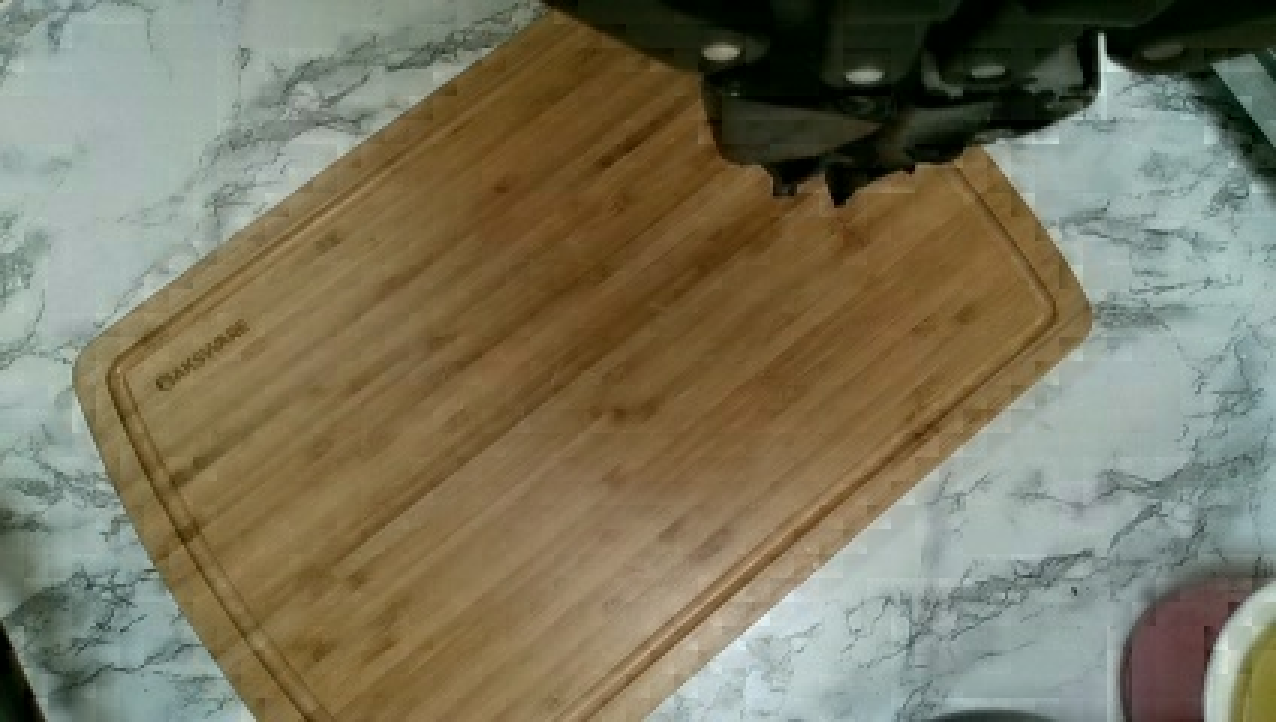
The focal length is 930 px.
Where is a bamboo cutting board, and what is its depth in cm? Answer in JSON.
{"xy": [588, 392], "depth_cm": 43.1}
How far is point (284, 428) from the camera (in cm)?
43.1
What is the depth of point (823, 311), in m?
0.44
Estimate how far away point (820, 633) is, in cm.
41.9
